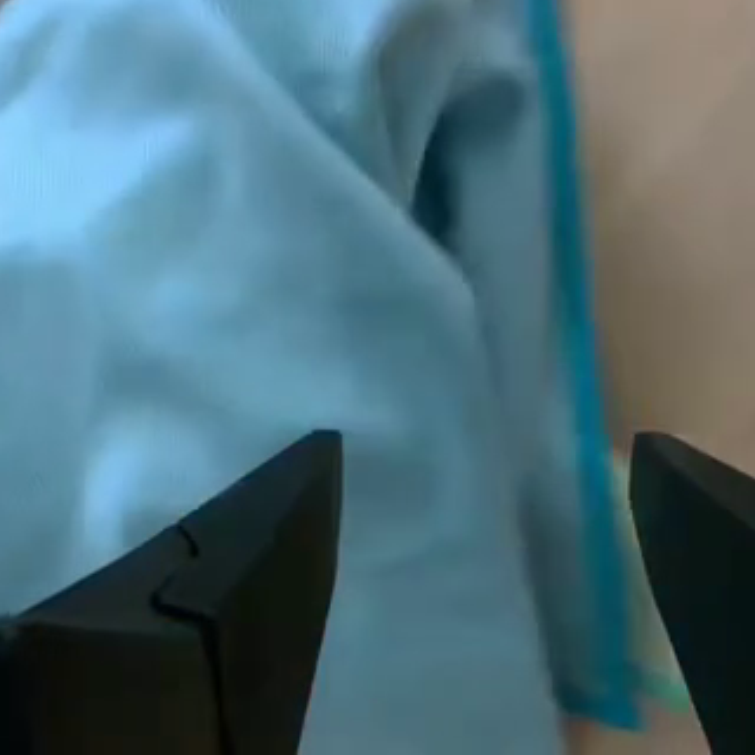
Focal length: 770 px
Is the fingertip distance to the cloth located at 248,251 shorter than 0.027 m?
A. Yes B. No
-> B
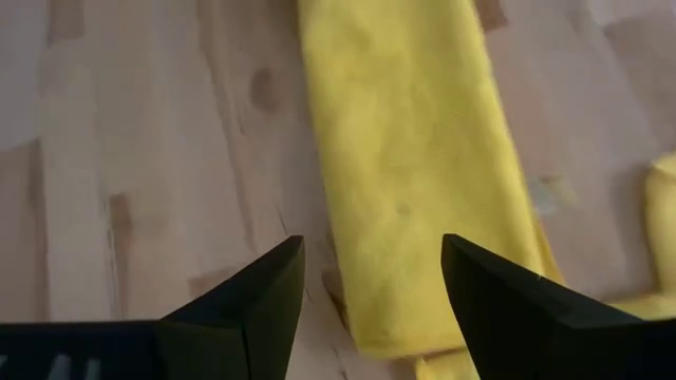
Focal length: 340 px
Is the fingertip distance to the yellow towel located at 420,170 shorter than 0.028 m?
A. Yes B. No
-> B
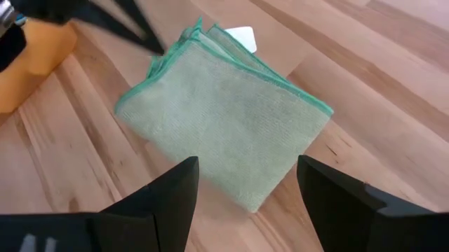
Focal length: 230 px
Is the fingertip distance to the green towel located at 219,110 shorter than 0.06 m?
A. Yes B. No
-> B
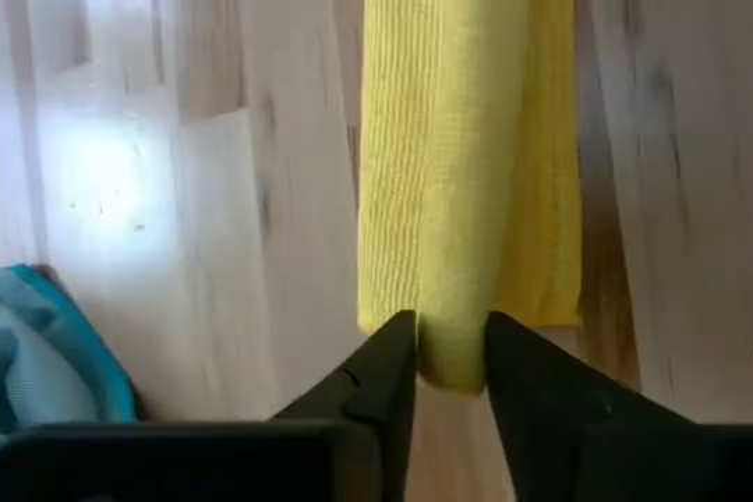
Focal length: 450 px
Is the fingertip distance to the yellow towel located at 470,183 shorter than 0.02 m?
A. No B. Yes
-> A
